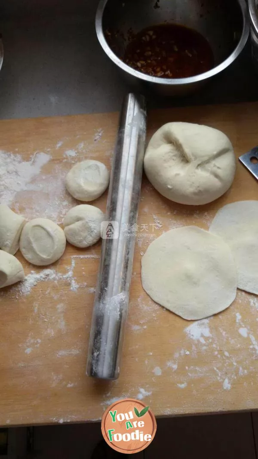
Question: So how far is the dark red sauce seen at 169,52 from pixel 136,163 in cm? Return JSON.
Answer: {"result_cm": 14.5}

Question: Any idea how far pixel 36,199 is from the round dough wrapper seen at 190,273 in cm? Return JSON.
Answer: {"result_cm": 18.7}

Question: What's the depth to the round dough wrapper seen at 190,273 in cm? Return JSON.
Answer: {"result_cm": 54.2}

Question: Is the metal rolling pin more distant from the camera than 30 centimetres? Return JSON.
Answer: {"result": true}

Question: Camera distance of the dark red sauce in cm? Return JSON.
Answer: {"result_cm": 60.1}

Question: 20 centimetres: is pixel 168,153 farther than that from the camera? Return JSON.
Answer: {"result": true}

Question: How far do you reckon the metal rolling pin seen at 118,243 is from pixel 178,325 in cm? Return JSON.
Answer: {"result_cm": 10.4}

